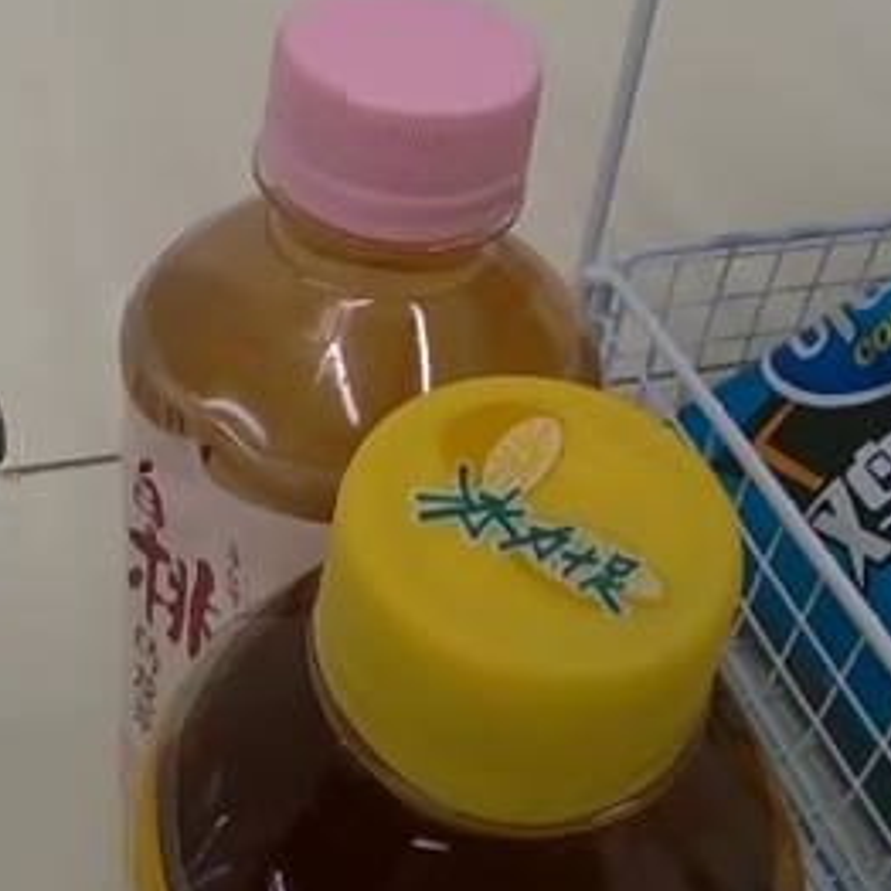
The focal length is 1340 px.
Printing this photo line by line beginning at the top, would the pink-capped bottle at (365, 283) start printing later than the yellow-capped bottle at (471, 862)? No
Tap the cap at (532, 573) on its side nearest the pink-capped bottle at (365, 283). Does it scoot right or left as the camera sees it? Right
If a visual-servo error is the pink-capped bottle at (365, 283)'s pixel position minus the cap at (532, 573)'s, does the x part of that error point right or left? Left
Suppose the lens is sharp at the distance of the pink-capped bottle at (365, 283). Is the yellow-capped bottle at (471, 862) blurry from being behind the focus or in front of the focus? In front of the focus
